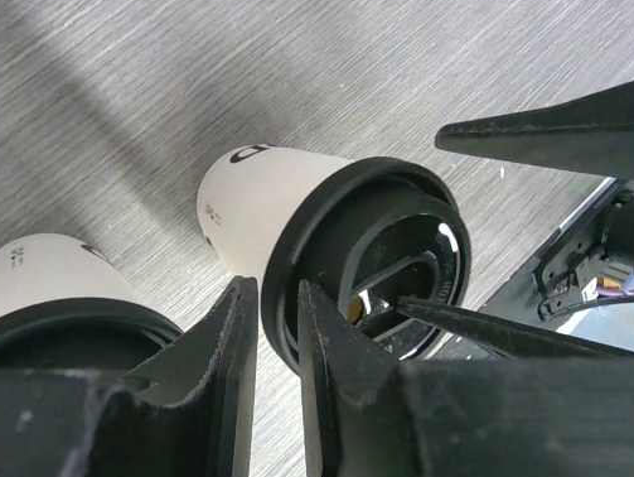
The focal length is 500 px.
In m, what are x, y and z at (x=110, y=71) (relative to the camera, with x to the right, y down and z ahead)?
(-0.091, -0.074, 0.211)

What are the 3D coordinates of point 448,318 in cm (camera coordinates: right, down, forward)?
(4.2, 2.6, 16.3)

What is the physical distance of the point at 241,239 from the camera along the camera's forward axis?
7.42 inches

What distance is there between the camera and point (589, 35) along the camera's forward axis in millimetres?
381

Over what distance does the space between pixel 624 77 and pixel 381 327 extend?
0.376m

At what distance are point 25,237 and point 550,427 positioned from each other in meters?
0.228

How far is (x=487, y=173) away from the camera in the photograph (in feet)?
1.217

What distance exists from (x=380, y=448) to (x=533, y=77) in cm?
37.8

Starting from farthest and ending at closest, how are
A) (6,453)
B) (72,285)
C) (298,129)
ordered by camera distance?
(298,129) → (72,285) → (6,453)

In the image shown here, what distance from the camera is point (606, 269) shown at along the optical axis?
1.577 feet

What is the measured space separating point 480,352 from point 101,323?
37.6cm

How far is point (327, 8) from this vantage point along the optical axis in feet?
0.845

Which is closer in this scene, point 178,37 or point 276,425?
point 178,37

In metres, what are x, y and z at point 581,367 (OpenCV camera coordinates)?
(0.019, 0.009, 0.036)

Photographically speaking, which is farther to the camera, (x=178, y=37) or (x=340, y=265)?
(x=178, y=37)

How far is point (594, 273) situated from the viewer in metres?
0.475

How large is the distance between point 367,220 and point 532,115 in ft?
0.204

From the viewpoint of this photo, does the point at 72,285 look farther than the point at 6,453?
Yes

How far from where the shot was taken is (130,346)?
13.7 centimetres

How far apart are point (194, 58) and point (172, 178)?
0.059 meters

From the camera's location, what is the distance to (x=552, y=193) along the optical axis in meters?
0.424

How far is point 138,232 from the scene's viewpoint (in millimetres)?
242

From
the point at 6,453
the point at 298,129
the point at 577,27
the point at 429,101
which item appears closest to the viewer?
the point at 6,453
